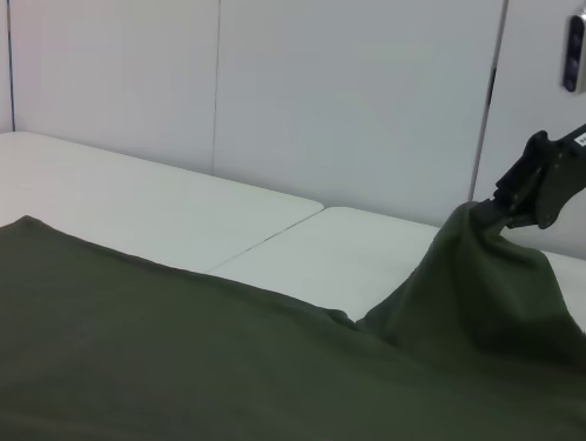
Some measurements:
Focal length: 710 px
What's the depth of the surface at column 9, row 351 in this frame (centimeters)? 53.0 cm
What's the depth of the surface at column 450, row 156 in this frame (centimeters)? 87.3 cm
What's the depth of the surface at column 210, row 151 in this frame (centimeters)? 102.5 cm
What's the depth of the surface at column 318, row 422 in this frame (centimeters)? 47.7 cm
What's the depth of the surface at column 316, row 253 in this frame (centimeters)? 78.1 cm
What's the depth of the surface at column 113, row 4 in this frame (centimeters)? 102.1 cm
